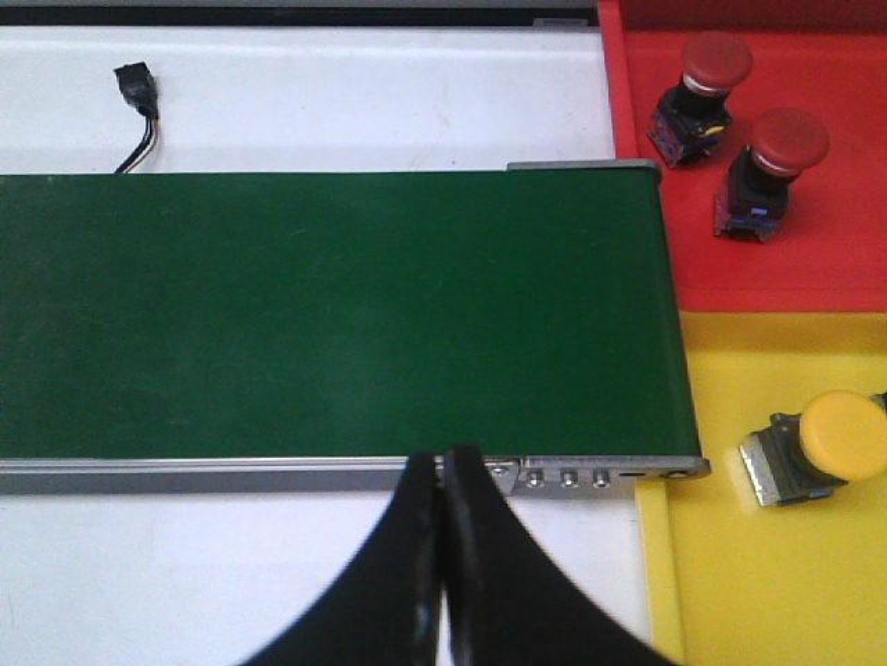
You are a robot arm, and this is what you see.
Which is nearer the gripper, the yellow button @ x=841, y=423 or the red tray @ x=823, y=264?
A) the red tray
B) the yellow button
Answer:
B) the yellow button
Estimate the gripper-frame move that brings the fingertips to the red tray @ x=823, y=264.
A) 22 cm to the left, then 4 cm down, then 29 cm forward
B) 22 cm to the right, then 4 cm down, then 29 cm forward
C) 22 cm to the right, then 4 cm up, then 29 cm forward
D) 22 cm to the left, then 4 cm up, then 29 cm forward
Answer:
B) 22 cm to the right, then 4 cm down, then 29 cm forward
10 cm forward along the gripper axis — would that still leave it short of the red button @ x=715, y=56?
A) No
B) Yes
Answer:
B) Yes
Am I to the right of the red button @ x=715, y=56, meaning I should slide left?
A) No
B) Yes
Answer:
A) No
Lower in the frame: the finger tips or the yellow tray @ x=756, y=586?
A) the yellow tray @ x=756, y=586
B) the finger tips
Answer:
A) the yellow tray @ x=756, y=586
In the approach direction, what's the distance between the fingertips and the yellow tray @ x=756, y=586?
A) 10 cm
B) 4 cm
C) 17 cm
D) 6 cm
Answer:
C) 17 cm
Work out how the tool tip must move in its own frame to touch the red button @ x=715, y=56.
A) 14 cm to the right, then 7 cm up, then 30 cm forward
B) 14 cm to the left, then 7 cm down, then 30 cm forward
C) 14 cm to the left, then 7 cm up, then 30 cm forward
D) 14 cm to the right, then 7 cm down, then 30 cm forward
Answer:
A) 14 cm to the right, then 7 cm up, then 30 cm forward
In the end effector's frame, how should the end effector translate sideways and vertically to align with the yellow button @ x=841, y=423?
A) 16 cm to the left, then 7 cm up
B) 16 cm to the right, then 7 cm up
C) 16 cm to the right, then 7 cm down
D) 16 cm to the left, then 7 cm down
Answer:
C) 16 cm to the right, then 7 cm down
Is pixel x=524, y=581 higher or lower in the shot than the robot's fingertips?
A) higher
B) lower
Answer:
B) lower
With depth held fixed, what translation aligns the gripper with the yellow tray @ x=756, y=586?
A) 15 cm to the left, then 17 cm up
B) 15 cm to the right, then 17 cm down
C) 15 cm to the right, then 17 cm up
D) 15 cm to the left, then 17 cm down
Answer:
B) 15 cm to the right, then 17 cm down
